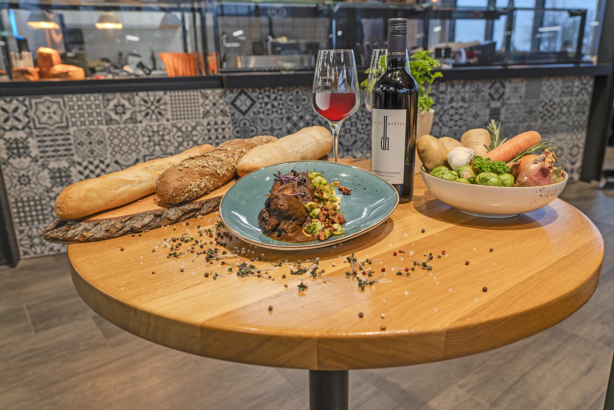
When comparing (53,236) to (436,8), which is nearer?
(53,236)

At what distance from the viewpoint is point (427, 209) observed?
1.10 metres

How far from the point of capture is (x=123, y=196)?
3.70 feet

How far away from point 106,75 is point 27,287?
162 centimetres

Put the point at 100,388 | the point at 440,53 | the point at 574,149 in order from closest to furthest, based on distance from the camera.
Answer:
the point at 100,388
the point at 440,53
the point at 574,149

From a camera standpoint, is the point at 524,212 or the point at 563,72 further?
the point at 563,72

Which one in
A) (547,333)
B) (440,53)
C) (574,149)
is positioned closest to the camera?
(547,333)

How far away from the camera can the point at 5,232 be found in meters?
2.72

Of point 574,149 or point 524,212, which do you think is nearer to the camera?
point 524,212

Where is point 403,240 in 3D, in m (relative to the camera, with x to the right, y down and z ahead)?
(0.21, 0.08, 0.92)

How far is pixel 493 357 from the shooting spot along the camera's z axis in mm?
1919

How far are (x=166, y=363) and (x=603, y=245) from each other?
175cm

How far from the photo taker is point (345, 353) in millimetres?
593

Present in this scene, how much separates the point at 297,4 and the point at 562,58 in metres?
2.80

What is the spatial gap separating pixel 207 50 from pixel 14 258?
6.38ft

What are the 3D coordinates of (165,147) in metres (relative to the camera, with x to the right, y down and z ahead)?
(-1.02, -0.41, 2.99)

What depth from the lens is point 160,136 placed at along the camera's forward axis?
2.95 m

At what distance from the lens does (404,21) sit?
0.93m

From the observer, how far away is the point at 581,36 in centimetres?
403

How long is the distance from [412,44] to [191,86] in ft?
6.10

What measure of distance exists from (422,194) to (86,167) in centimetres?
245

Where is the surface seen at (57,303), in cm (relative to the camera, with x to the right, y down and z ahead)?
(-141, 56, 235)

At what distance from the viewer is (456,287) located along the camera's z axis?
71 cm
